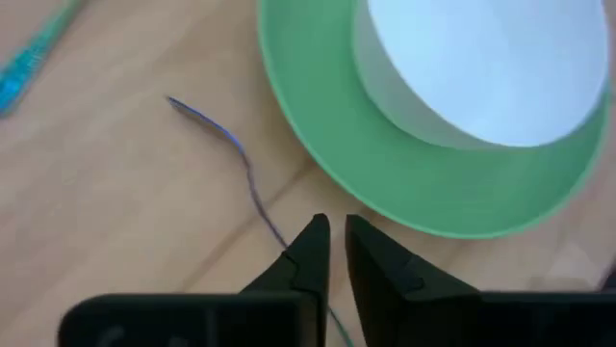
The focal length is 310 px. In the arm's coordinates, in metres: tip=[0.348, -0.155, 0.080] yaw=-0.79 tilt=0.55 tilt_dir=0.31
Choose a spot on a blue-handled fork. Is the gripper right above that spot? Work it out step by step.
Blue-handled fork: at (250, 182)
Spot straight below the gripper: (288, 226)
Offset right in the image ≈ -0.024 m
Offset up in the image ≈ 0.027 m
Image right, in the arm's axes = (cos(yaw), sin(yaw)) = (cos(-0.79), sin(-0.79)) = (0.704, -0.710)
Image up, in the arm's axes = (-sin(yaw), cos(yaw)) = (0.710, 0.704)
Move = offset right · image right + offset up · image up = -0.024 · (0.704, -0.710) + 0.027 · (0.710, 0.704) = (0.002, 0.036) m
New position = tip + move = (0.348, -0.155) + (0.002, 0.036) = (0.350, -0.119) m
Length of the move = √(0.002² + 0.036²) = 0.036 m
Lined up (within 0.02 m)? 0.036 ≥ 0.02, so no
